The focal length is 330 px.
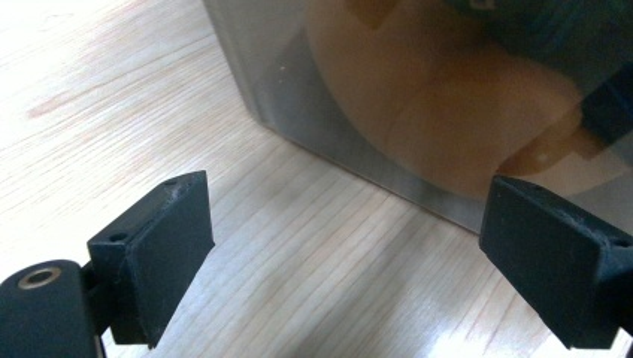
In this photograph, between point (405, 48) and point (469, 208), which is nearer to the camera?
point (405, 48)

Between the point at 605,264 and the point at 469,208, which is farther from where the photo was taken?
the point at 469,208

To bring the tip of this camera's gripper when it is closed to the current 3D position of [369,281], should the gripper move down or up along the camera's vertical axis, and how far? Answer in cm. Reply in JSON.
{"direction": "down", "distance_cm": 3.4}

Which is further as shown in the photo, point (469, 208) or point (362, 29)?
point (469, 208)

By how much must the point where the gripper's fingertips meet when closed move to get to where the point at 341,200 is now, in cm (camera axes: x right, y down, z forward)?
(0.2, 0.2, 3.4)

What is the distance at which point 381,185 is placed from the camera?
0.149 meters

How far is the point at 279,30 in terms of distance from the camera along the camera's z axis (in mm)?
97

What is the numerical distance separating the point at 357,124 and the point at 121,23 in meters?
0.173

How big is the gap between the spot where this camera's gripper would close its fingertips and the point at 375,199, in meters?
0.039

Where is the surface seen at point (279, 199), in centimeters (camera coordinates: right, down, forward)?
(-1.7, 0.9, 14.7)

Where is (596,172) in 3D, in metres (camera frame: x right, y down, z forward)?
(0.069, -0.002, 0.079)

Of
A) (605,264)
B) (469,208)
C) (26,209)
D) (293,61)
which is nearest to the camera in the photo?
(605,264)

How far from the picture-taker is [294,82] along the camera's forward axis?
0.104 meters

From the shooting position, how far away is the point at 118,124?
6.33 inches

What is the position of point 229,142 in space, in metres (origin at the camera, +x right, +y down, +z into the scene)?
(-0.043, -0.018, 0.159)

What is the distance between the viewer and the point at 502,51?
79mm

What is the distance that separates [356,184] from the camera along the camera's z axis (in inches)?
5.96

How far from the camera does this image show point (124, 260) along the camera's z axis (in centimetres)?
6.3

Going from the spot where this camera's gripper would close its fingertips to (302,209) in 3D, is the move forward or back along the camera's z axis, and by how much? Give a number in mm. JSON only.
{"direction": "forward", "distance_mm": 31}

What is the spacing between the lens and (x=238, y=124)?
16.4 cm

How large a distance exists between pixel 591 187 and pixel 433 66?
0.052 meters

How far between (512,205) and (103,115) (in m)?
0.182

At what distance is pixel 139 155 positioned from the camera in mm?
153

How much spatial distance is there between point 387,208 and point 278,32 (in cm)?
8.7

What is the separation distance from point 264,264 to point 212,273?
2.1 centimetres

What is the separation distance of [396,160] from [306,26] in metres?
0.055

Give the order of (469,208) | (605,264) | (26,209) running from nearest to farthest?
(605,264), (469,208), (26,209)
